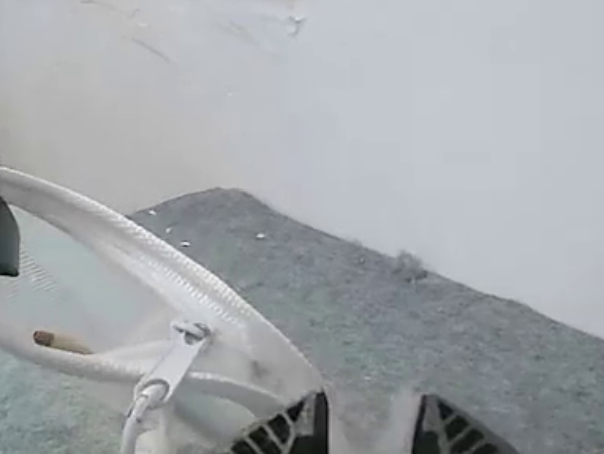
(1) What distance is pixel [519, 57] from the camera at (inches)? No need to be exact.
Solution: About 18 in from the camera.
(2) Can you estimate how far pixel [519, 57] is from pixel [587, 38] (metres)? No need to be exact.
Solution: Roughly 0.05 m.
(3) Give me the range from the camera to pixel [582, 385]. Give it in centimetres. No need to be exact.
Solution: 43 cm.
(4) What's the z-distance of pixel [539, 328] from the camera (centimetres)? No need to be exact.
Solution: Around 49 cm.
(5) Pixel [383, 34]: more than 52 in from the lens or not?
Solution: no
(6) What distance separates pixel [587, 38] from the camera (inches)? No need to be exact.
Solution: 17 in or so.
